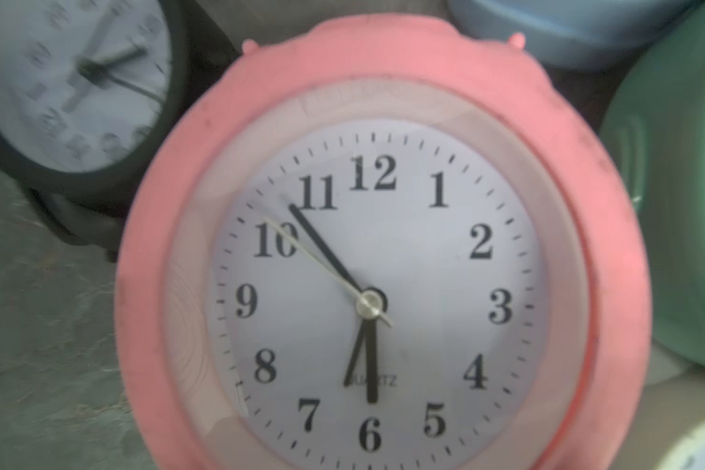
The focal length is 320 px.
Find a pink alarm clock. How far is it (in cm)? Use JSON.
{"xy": [307, 250], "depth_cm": 7.9}
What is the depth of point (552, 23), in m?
0.107
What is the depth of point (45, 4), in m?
0.121
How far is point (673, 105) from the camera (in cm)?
8.2
